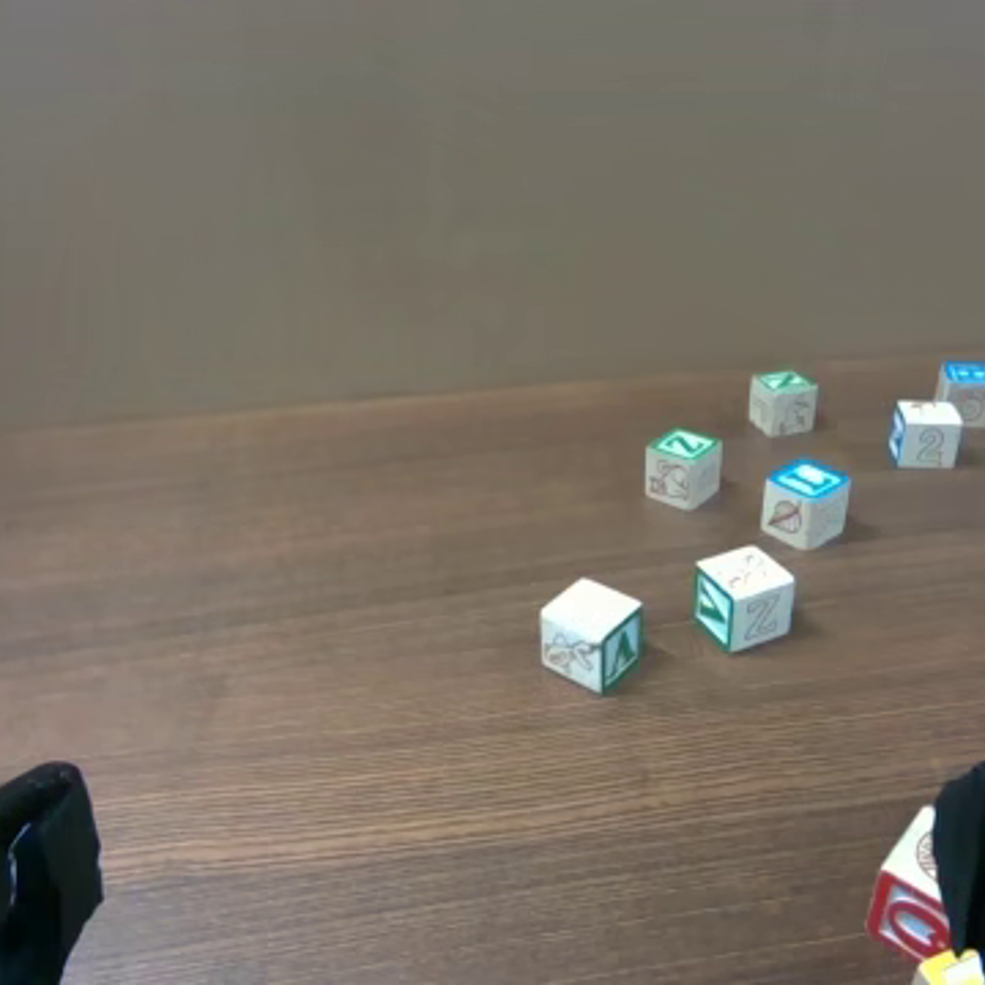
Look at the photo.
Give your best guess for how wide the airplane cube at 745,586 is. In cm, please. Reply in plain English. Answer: From the image, the width of the airplane cube at 745,586 is estimated at 4.2cm.
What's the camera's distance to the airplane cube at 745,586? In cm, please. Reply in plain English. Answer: The airplane cube at 745,586 appears at a camera distance of 35.8cm.
